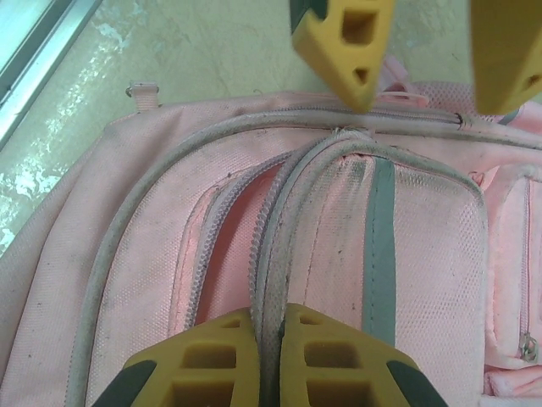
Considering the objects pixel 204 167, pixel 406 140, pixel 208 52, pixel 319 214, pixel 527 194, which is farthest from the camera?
pixel 208 52

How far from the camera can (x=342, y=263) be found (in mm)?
104

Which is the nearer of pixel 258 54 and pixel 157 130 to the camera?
pixel 157 130

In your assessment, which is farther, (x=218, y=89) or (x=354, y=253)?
(x=218, y=89)

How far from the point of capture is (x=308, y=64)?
0.381 ft

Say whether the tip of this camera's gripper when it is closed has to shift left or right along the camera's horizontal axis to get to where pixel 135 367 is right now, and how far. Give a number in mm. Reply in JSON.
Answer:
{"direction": "left", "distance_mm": 25}

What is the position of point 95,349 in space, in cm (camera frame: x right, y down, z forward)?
(-5.6, 4.8, 10.7)

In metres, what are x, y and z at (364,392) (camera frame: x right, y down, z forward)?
(0.017, 0.034, 0.059)

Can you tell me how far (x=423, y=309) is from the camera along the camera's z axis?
13.2 centimetres

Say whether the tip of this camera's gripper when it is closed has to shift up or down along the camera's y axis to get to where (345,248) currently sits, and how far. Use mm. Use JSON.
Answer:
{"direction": "up", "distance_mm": 19}

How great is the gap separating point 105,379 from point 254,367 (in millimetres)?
69

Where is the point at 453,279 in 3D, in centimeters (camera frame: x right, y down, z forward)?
(7.9, 3.3, 14.1)

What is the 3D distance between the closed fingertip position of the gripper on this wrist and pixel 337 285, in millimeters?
24

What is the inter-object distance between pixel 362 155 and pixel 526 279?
0.150 meters

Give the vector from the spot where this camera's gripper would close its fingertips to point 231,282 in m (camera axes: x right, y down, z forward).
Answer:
(-0.012, -0.008, 0.011)

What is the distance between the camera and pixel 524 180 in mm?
188

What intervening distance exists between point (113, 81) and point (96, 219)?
0.114 meters

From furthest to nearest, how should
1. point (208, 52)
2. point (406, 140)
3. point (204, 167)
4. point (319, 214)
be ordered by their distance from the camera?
point (208, 52), point (406, 140), point (204, 167), point (319, 214)

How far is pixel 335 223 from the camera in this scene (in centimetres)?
10.3

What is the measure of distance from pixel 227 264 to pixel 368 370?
5.6cm

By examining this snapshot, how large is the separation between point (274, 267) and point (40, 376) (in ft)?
0.316

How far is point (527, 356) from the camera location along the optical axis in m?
0.183

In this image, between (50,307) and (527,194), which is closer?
(50,307)

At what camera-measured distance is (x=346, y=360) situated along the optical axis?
7.0cm

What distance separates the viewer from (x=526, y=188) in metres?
0.188

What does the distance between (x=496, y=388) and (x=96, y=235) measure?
0.216 metres

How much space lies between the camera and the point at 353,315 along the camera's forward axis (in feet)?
0.346
